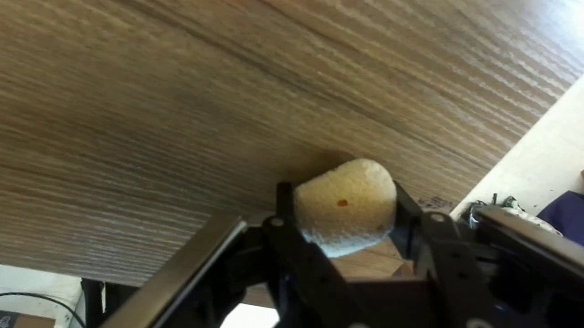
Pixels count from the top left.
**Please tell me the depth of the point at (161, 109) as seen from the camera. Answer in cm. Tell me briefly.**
Maybe 13.6 cm.

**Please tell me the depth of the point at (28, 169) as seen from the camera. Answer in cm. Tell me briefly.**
Maybe 14.3 cm.

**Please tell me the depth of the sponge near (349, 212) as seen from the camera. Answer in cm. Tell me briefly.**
Maybe 14.0 cm.

